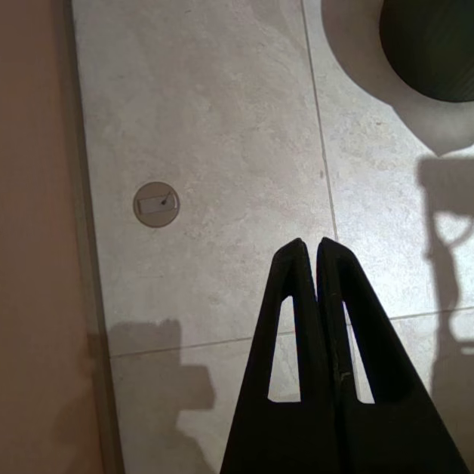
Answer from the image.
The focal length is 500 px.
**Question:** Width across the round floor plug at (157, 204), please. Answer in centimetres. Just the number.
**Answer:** 5.8

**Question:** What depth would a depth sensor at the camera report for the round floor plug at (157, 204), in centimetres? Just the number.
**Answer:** 63.0

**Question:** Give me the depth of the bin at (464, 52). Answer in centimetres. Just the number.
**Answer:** 52.1

